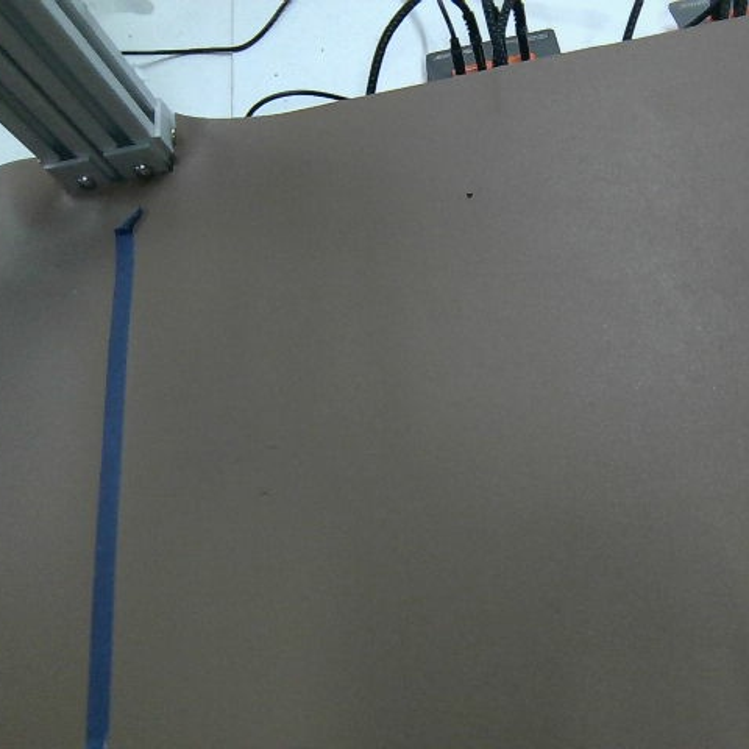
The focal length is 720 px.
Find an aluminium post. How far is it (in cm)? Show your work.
Position in the image: (88, 111)
Edge pixels: (12, 135), (117, 50)
Apparent span = √((117 - 12)² + (135 - 50)²) = 135 px
True span ≈ 6.9 cm
Depth = focal length × true span / apparent span = 720 × 6.9 / 135 = 36.8 cm
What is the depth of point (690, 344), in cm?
32.2
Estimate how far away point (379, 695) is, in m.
0.284
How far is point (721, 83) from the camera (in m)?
0.371
